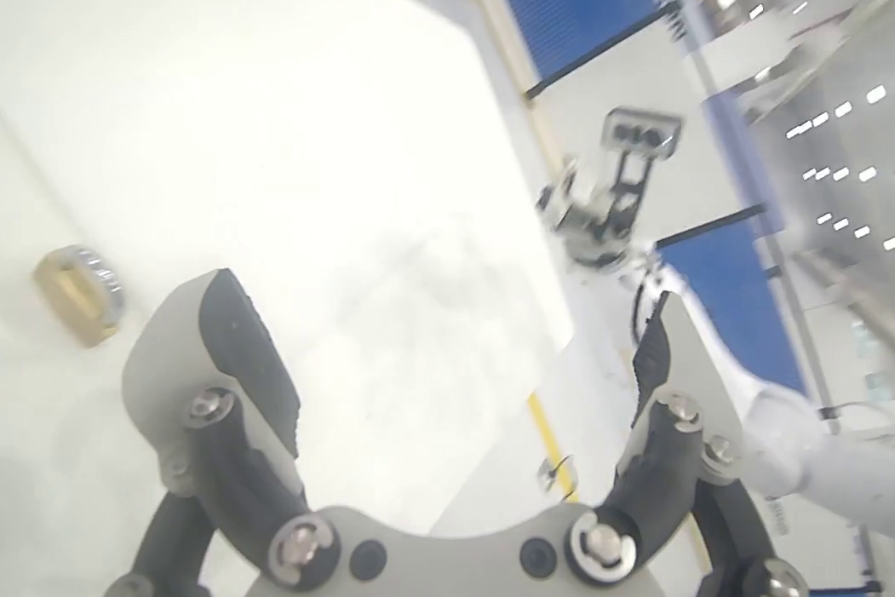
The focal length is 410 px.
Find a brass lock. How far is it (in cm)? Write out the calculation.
Location: (78, 294)
Endpoints: (55, 250), (113, 334)
Apparent span = sqrt((113 - 55)**2 + (334 - 250)**2) = 102 px
Physical span ~ 4.8 cm
Depth = focal length * physical span / apparent span = 410 * 4.8 / 102 = 19.3 cm
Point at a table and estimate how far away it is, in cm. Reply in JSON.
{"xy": [238, 127], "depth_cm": 30.1}
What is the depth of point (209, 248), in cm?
25.9
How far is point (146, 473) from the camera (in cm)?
20.0
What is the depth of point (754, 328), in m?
2.760
